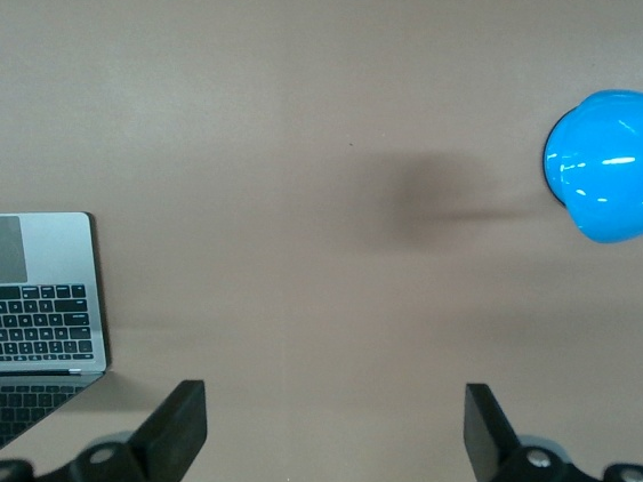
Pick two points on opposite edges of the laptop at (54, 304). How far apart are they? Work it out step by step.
Physical size ≈ 23.2 cm
Edge pixels: (54, 213), (54, 409)
Size in the image = 409 - 213 = 196 px
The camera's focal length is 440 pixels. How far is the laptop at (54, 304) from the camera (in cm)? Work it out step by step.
Depth = focal length × physical size / size in the image = 440 × 23.2 / 196 = 52.1 cm
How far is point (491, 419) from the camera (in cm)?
12.2
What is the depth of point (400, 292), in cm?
57.5
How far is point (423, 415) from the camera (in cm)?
60.1
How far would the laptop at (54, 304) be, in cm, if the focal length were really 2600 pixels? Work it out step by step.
Depth = focal length × physical size / size in the image = 2600 × 23.2 / 196 = 307.8 cm
